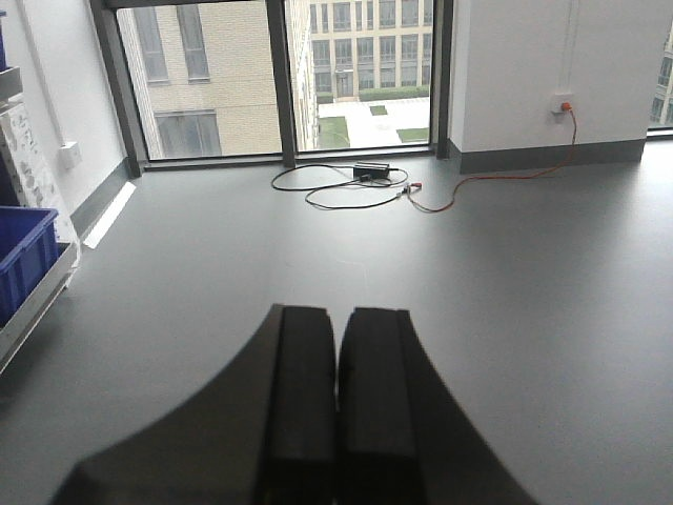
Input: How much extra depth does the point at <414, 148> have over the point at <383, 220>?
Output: 0.65 meters
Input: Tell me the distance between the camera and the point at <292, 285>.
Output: 1.75 meters
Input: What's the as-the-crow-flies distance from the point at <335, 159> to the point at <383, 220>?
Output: 0.76 meters
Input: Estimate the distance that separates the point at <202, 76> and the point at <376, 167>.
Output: 1.01 meters
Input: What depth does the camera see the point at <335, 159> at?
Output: 2.79 meters
